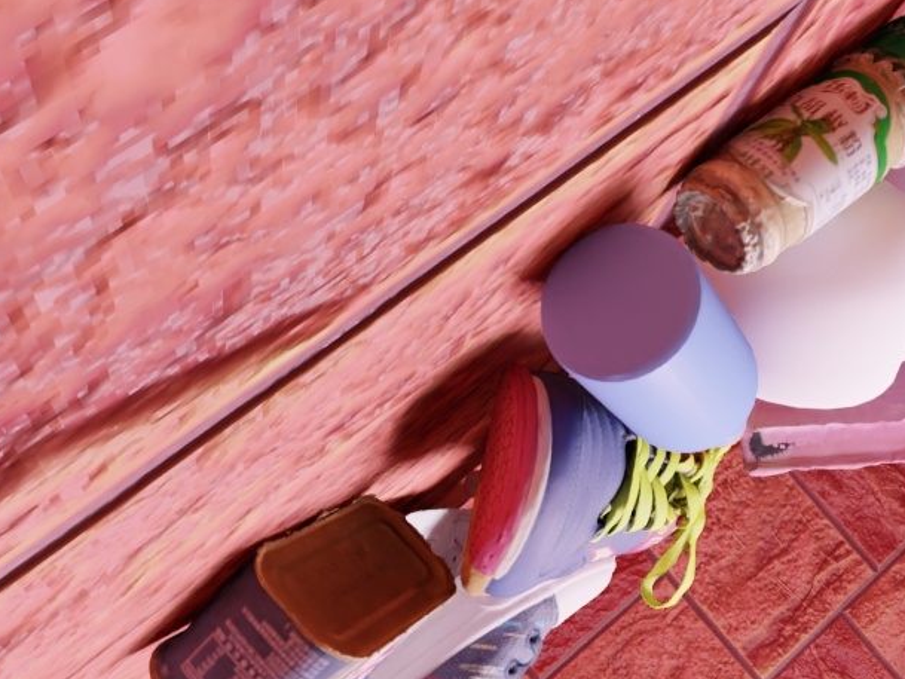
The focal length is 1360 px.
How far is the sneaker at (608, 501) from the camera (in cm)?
53.2
